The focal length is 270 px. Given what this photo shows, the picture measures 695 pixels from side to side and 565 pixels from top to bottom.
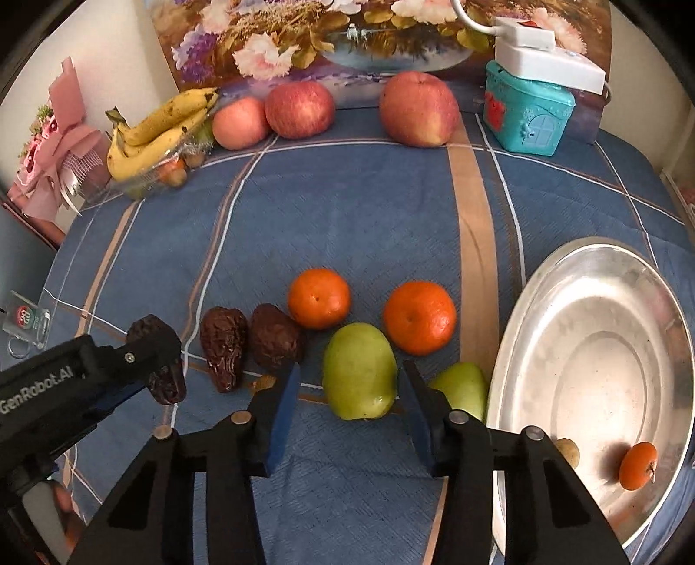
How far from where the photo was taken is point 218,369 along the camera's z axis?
0.146 metres

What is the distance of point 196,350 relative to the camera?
17.4cm

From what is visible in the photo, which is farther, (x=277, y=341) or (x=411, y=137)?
(x=411, y=137)

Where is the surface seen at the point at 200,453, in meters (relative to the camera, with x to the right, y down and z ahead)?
(-0.044, 0.047, 0.062)

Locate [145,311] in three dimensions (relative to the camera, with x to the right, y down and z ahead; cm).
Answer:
(-19.0, 1.3, 19.9)

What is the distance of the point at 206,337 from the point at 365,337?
3.83 inches

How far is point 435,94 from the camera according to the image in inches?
6.52

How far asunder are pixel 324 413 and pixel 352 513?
0.065m

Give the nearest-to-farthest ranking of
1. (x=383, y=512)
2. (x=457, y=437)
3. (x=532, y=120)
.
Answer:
(x=457, y=437)
(x=383, y=512)
(x=532, y=120)

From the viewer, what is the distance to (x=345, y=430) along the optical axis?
138 millimetres

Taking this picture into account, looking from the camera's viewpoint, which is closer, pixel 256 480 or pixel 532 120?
pixel 256 480

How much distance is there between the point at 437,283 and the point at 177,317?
0.661ft

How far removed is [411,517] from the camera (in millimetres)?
110

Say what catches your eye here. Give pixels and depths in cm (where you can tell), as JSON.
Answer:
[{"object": "small orange-red fruit", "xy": [638, 466]}, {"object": "green fruit", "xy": [360, 371], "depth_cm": 11.9}, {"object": "flower painting", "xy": [326, 38]}, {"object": "small tan fruit", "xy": [566, 451]}, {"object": "teal box", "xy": [528, 115], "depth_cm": 15.4}, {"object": "silver bowl", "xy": [608, 304]}]

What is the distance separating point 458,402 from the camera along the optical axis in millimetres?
106

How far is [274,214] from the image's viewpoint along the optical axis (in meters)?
0.207

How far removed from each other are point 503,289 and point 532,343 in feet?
0.131

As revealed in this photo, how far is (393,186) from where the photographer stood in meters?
0.195
